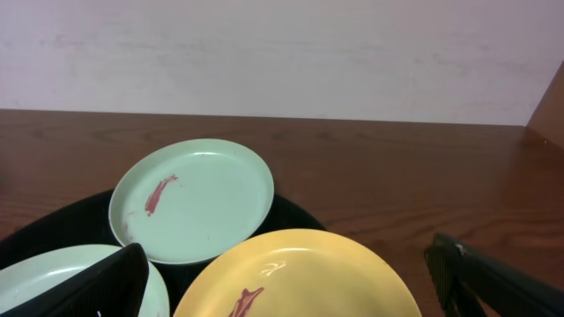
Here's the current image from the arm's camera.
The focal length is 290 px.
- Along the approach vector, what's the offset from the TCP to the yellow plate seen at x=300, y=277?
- 113mm.
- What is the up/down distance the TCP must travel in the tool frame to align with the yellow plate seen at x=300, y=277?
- 130mm down.
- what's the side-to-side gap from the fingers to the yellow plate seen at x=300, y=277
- 17mm right.
